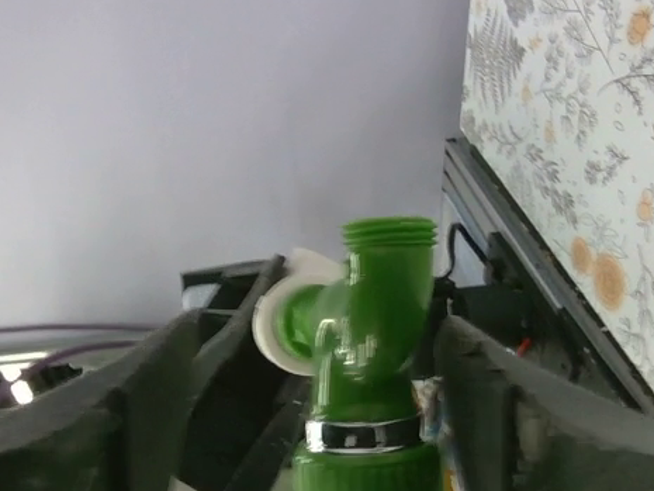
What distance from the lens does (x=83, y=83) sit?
67.7cm

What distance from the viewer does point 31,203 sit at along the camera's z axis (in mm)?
756

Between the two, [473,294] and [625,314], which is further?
[473,294]

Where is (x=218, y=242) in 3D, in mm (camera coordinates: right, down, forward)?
(-161, -4, 820)

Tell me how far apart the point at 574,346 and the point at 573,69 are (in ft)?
0.69

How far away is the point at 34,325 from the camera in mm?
871

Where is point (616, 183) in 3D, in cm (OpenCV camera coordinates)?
(18.9, -4.0, 35.9)

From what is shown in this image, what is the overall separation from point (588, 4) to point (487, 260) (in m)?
0.28

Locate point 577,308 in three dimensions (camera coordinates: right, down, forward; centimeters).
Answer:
(19.6, 5.0, 43.0)

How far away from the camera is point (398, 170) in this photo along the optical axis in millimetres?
784

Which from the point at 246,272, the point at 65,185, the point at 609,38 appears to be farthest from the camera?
the point at 65,185

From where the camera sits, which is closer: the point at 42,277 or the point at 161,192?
the point at 161,192

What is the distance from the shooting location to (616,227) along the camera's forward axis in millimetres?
364

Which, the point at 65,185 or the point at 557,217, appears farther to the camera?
the point at 65,185

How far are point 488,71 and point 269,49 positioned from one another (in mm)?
265

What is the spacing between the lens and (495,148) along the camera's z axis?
57.5 centimetres

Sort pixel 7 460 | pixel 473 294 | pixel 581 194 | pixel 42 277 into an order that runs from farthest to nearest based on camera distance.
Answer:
pixel 42 277 > pixel 473 294 > pixel 581 194 > pixel 7 460

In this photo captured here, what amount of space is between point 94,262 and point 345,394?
0.78 m

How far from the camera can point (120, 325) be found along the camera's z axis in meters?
0.89

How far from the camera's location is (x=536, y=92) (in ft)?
1.52

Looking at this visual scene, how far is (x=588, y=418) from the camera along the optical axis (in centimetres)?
8.5

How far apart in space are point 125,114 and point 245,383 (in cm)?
52.7

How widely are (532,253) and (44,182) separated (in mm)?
624
